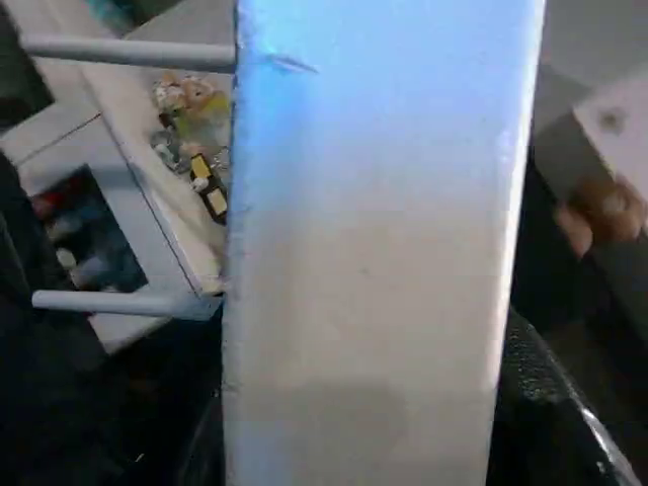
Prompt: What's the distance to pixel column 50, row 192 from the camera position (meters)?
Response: 0.69 m

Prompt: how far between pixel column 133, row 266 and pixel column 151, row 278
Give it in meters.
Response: 0.04 m

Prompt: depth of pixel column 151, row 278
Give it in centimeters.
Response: 67 cm

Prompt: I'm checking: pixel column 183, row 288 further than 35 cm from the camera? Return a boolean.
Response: true

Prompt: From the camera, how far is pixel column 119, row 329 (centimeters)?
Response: 68 cm

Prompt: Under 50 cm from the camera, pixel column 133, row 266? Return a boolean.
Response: false

